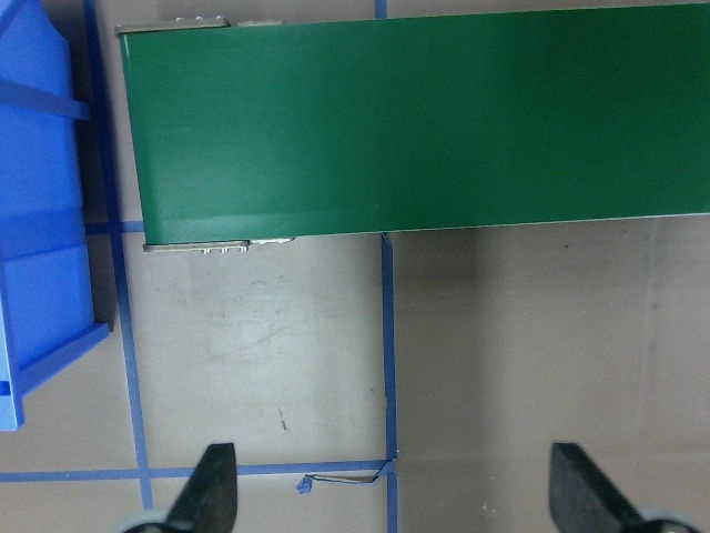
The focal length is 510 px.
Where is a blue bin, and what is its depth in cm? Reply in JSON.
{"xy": [48, 328], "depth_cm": 39.1}
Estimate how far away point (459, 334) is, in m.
0.476
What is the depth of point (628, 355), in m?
0.481
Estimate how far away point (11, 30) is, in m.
0.339
